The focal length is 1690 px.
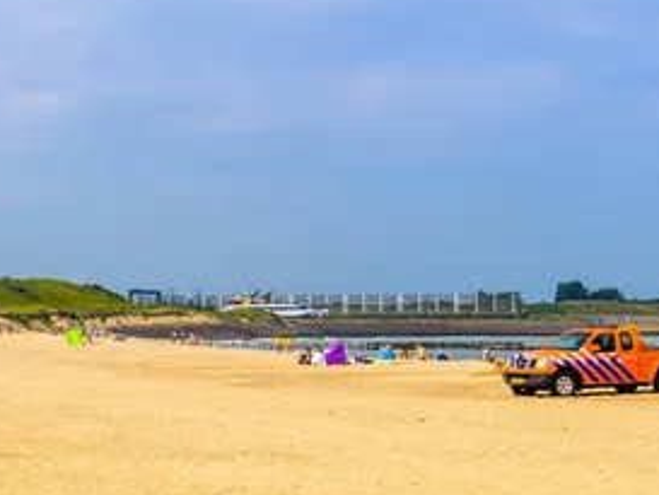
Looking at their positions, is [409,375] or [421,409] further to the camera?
[409,375]

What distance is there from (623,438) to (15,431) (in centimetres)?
795

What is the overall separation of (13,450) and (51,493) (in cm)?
428

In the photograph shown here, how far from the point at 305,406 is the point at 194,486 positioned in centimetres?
1371

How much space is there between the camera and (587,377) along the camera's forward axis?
3325cm

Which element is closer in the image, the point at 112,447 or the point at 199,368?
the point at 112,447

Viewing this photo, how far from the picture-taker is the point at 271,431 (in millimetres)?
22730

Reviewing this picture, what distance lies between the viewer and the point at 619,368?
110 feet

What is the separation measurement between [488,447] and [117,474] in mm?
5381

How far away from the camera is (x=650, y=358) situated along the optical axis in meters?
34.1

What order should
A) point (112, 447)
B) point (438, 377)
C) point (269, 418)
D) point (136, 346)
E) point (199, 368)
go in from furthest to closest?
point (136, 346) > point (199, 368) > point (438, 377) > point (269, 418) > point (112, 447)

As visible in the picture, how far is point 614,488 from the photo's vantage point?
16.2 meters

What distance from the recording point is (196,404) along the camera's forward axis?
1153 inches

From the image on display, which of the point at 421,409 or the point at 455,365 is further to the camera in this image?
the point at 455,365

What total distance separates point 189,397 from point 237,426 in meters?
8.73

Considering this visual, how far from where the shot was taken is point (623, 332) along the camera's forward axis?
34.3 metres

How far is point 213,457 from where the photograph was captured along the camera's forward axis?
18.7 metres

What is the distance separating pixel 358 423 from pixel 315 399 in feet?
25.6

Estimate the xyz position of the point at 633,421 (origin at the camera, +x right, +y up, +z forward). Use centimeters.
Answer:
(451, -258, 2545)

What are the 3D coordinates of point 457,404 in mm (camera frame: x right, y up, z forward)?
(2282, -2807, 30432)

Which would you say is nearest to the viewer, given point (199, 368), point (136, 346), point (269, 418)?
point (269, 418)

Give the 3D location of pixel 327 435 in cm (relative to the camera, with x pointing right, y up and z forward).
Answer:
(-3, -246, 2207)

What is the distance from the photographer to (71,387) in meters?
35.7
